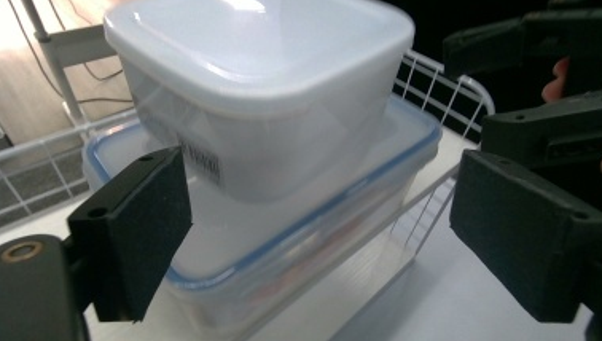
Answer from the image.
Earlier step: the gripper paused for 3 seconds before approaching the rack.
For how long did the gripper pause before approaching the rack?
3 seconds
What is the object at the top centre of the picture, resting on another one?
A white lidded plastic container
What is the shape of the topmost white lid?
It is roughly rectangular with rounded corners.
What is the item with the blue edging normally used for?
Storing food or small items
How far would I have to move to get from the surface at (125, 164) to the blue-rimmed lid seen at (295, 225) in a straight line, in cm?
Best guess: 9.7 centimetres.
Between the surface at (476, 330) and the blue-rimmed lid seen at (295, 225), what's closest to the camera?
The blue-rimmed lid seen at (295, 225).
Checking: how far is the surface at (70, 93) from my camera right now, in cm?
The depth is 149.8 centimetres.
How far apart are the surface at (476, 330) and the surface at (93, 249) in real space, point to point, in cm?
I'd say 46.0 centimetres.
